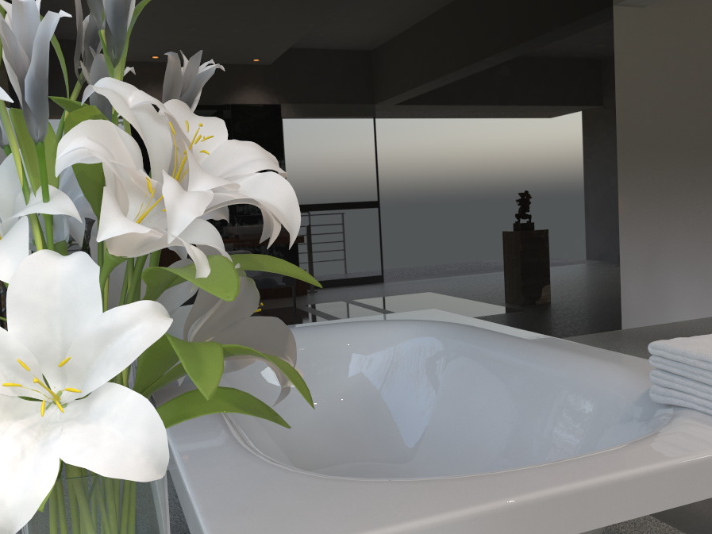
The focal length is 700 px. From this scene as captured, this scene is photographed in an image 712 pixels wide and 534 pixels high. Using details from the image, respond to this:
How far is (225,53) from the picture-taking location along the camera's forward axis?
3.98 m

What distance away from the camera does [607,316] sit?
505 centimetres

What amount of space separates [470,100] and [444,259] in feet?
3.43

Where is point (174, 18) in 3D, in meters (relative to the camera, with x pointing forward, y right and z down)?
(3.88, -1.00, -1.36)

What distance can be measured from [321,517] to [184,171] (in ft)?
2.10

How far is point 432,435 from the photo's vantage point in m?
2.58

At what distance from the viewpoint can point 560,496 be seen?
1.14 meters

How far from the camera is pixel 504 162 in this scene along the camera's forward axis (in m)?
4.67

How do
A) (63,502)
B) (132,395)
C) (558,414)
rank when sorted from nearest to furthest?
(132,395) → (63,502) → (558,414)

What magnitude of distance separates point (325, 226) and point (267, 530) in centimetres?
326

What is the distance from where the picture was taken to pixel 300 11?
412cm

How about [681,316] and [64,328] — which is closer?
[64,328]

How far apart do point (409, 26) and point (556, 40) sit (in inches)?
43.5

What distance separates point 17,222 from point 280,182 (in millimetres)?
232

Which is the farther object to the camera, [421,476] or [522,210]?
[522,210]

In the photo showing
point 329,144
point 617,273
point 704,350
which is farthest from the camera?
point 617,273

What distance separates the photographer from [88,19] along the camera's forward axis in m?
0.79

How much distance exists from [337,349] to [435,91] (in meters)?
2.24

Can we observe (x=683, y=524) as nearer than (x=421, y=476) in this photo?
Yes

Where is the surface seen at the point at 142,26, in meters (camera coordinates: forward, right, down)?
(3.82, -1.15, -1.30)

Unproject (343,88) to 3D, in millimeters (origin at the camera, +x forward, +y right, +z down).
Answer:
(4244, -76, -1077)

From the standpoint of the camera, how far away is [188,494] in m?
1.23

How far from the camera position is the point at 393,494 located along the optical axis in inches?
45.4
